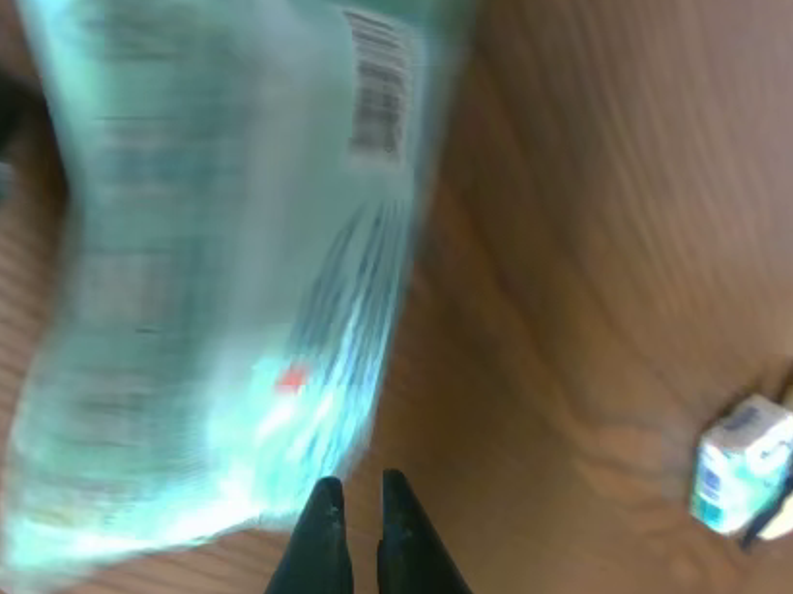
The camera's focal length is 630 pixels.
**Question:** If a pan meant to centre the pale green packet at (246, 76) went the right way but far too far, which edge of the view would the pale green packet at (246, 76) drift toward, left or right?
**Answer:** right

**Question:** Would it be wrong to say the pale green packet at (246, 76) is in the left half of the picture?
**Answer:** no

